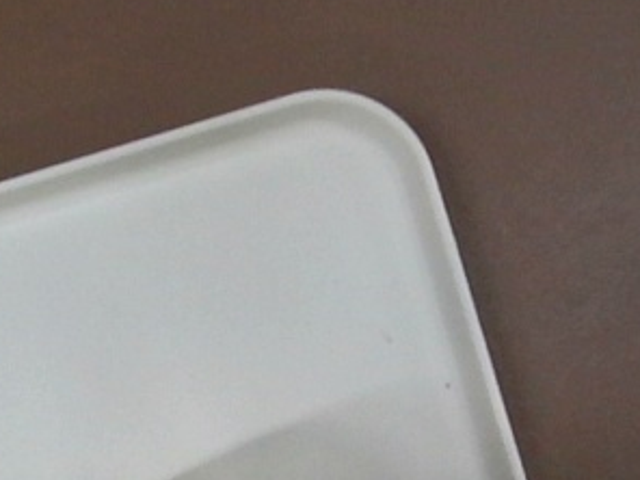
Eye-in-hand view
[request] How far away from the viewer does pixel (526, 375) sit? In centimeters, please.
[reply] ~24.3cm
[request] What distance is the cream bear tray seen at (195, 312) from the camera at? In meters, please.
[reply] ~0.253m
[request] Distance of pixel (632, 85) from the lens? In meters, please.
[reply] ~0.257m
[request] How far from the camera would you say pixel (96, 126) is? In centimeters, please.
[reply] ~26.9cm
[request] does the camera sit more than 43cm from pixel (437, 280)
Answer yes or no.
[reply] No
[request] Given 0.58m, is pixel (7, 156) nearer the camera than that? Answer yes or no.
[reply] Yes
